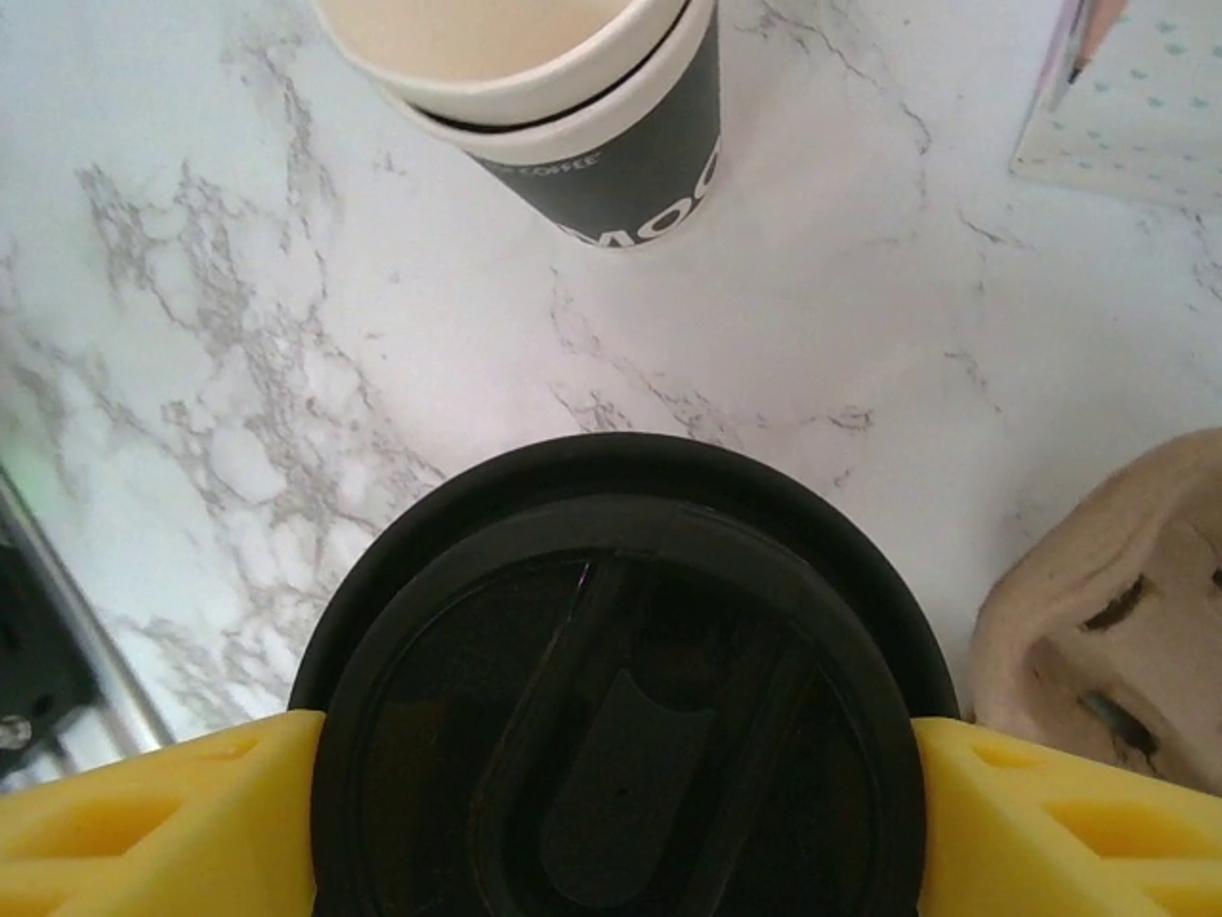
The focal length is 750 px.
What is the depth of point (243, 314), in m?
0.302
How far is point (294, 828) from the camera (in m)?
0.082
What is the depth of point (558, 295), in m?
0.269
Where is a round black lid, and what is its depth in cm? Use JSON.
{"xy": [613, 707], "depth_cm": 8.6}
